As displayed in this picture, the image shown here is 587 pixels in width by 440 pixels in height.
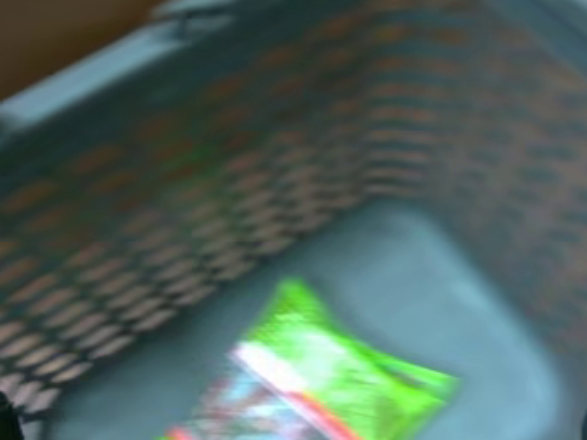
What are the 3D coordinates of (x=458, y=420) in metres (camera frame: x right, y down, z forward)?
(0.120, 0.145, 0.404)

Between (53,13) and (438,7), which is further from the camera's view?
(53,13)

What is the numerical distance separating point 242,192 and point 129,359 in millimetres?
170

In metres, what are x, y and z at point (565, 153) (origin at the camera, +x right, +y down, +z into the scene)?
(0.144, -0.035, 0.295)

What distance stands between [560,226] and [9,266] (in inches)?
12.06

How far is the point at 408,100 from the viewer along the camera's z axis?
35.0cm

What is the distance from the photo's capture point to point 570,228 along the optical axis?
32.4 centimetres

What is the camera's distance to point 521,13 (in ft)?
0.840

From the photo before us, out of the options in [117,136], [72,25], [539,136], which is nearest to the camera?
[117,136]

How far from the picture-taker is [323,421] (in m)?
0.404

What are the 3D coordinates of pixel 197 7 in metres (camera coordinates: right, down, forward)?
(-0.041, -0.091, 0.244)

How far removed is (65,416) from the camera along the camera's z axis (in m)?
0.424

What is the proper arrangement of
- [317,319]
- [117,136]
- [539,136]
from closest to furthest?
[117,136] < [539,136] < [317,319]

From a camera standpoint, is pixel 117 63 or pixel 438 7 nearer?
pixel 117 63

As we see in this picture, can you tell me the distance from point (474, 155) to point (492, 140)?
0.92 inches

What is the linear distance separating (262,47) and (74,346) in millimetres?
240

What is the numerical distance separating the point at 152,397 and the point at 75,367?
0.202 ft

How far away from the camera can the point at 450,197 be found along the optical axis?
419 mm

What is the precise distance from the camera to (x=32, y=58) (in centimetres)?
33.1

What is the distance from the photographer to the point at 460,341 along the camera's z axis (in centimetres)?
42.9

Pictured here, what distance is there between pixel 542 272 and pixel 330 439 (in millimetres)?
186

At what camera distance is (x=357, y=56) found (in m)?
0.308

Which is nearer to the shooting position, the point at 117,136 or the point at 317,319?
the point at 117,136
